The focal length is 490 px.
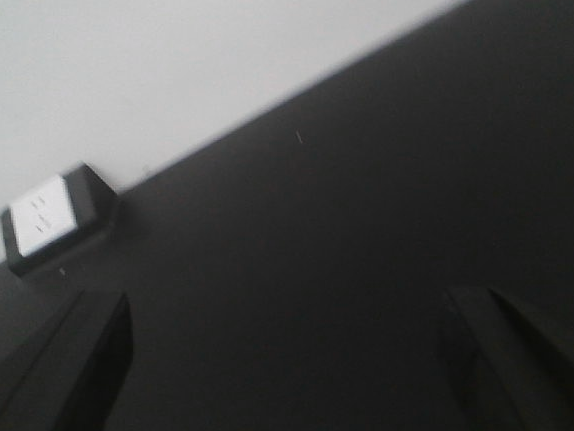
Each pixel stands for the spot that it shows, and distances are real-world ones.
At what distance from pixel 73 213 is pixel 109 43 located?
0.227 metres

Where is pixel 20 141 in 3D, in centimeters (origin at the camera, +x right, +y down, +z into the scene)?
(-35.7, -10.0, 66.0)

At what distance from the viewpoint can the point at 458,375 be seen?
0.103 m

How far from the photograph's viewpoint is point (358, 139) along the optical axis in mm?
520

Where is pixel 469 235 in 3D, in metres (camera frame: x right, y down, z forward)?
(0.132, 0.014, 0.360)

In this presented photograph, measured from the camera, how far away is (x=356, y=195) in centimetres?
45.5

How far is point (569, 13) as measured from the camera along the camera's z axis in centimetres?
50.4

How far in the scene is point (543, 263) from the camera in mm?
317

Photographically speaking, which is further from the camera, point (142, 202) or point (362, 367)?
point (142, 202)

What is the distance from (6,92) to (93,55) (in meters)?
0.122

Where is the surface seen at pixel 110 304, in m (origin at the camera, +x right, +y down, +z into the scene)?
(-0.038, 0.019, 0.107)

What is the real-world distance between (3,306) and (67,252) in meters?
0.101

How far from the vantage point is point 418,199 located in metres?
0.412

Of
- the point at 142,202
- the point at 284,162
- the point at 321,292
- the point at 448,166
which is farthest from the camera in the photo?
the point at 142,202

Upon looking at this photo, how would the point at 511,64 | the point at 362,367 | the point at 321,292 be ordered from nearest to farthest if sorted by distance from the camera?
the point at 362,367, the point at 321,292, the point at 511,64

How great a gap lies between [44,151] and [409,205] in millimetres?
512

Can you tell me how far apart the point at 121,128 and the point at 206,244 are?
0.257 meters

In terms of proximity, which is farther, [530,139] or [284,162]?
[284,162]

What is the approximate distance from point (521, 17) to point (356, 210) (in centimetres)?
31.0

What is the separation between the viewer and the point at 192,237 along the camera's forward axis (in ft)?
1.773

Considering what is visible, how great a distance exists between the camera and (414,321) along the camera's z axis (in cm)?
33.1

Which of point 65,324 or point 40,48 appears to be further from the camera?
point 40,48

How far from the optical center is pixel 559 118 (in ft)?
1.319
